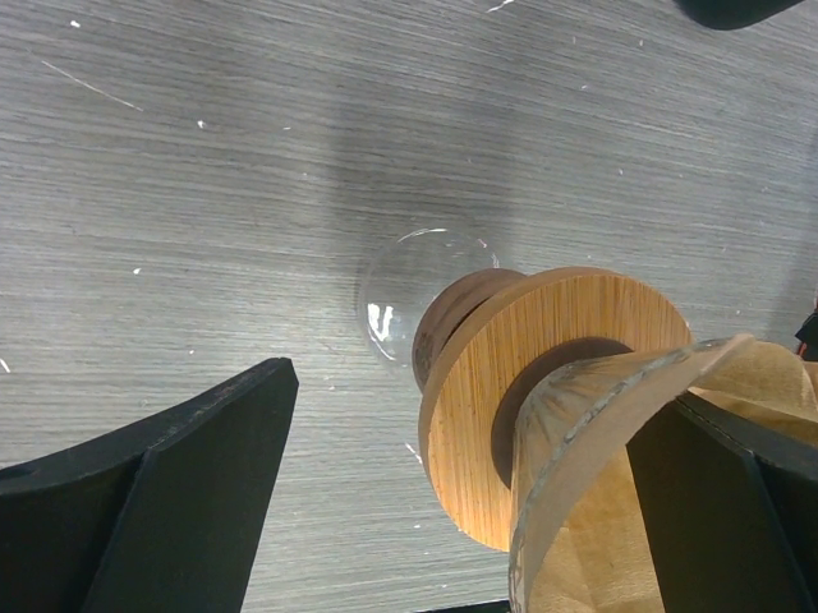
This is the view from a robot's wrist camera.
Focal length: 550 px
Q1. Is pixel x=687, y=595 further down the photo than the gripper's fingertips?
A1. Yes.

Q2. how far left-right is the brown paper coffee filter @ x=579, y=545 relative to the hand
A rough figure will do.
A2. 3 cm to the right.

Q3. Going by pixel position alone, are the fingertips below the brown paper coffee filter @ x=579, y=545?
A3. No.

